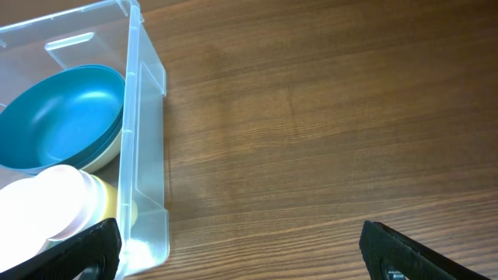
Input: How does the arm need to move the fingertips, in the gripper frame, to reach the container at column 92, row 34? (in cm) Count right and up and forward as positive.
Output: [-25.2, 5.7, 36.3]
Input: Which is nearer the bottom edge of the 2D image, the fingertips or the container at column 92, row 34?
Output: the fingertips
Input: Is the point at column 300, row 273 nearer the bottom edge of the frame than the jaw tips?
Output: yes
